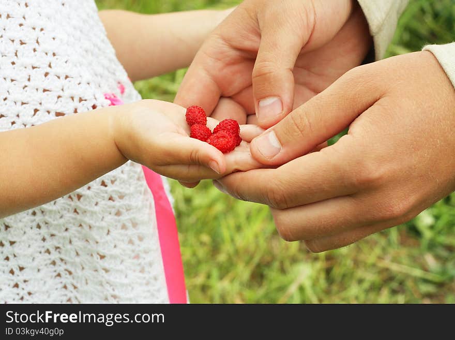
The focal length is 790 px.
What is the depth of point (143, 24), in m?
0.737
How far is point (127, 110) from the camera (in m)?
0.557
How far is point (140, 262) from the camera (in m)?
0.631
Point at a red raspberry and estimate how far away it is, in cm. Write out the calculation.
Position in the image: (223, 141)
Edge pixels: (207, 139), (237, 142)
Size in the image = √((237 − 207)² + (142 − 139)²) = 30 px
True size ≈ 2.2 cm
Distance from the camera = focal length × true size ÷ size in the image = 790 × 2.2 ÷ 30 = 57.9 cm
